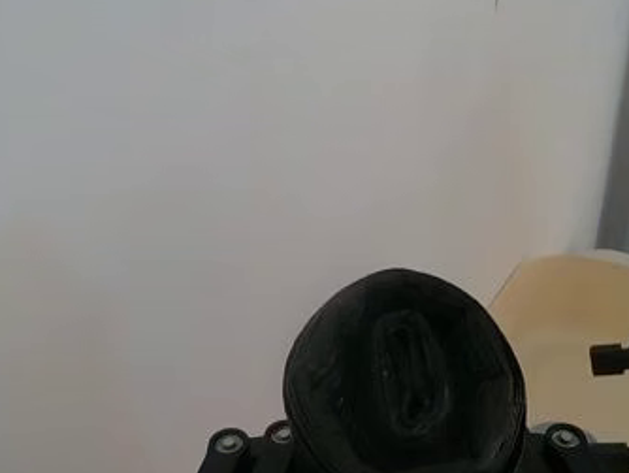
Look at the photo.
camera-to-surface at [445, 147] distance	42.7 cm
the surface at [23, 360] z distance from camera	19.4 cm
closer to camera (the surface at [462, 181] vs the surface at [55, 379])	The surface at [55, 379]
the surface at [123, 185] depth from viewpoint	21.6 cm
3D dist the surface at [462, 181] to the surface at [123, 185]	28.6 cm
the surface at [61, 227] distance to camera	20.0 cm
